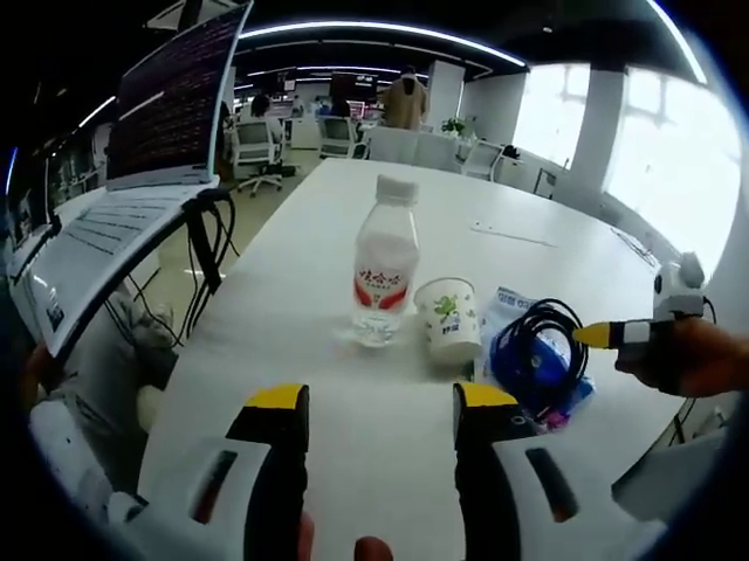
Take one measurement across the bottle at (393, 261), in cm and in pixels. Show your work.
Actual size ≈ 4.9 cm
Edge pixels: (355, 259), (417, 263)
Apparent size = sqrt((417 - 355)^2 + (263 - 259)^2) = 62 px
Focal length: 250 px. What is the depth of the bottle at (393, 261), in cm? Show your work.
Distance = focal length * actual size / apparent size = 250 * 4.9 / 62 = 19.8 cm
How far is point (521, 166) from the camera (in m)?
2.82
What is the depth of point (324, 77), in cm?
411.8
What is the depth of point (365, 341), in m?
0.25
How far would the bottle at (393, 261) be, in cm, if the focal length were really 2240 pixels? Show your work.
Distance = focal length * actual size / apparent size = 2240 * 4.9 / 62 = 177.0 cm
